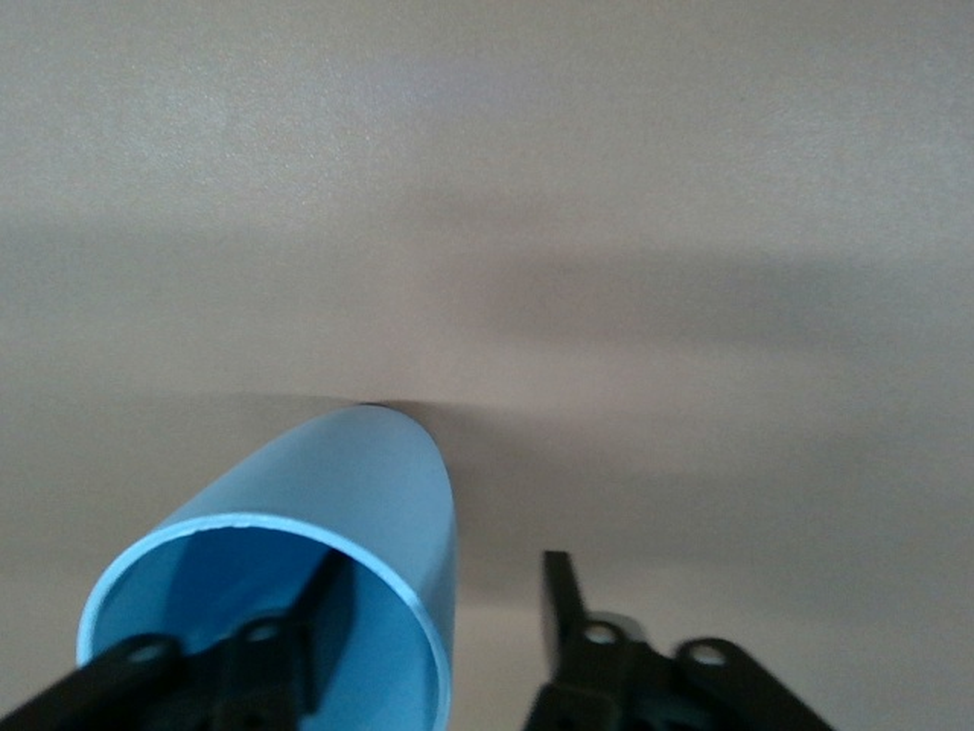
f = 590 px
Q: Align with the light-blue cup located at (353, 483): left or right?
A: left
